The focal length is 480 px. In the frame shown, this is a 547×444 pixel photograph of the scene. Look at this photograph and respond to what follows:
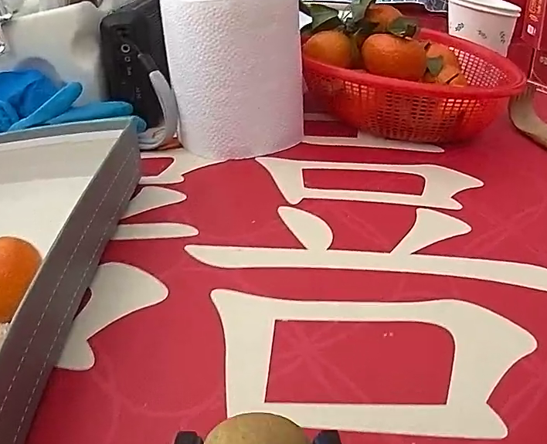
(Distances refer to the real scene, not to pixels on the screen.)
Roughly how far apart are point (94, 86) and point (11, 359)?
224 millimetres

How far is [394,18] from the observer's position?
296mm

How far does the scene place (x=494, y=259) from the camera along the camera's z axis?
0.686ft

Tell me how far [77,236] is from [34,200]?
9.5 cm

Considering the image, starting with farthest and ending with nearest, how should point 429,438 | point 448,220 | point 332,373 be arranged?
point 448,220, point 332,373, point 429,438

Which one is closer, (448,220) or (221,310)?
(221,310)

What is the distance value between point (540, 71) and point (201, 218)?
1.402 metres

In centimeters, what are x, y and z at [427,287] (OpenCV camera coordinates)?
(6.6, 2.6, 19.3)

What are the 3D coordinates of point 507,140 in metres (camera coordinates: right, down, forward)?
(0.169, -0.067, 0.316)

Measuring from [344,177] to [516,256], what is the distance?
10.3cm

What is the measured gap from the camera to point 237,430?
101 mm

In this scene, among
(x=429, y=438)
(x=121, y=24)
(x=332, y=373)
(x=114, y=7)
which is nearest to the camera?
(x=429, y=438)

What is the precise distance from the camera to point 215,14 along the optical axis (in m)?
0.228

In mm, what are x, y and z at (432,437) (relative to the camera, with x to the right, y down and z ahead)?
(53, 68, 137)

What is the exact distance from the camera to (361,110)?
0.935 feet

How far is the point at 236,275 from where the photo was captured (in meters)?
0.201

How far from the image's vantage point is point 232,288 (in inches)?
7.66

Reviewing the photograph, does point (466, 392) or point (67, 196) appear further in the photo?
point (67, 196)

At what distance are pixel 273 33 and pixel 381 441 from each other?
20.3cm

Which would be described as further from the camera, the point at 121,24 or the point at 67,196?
the point at 121,24

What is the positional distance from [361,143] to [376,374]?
17.7 cm

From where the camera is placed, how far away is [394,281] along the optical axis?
19.7 cm

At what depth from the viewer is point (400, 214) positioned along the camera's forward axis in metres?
0.237
